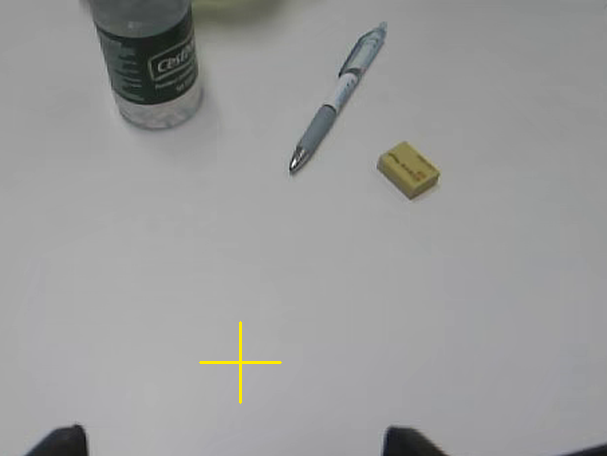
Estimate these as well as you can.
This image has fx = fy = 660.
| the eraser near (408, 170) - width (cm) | 2.4 |
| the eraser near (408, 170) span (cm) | 3.4 |
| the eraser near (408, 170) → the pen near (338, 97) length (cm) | 7.3 |
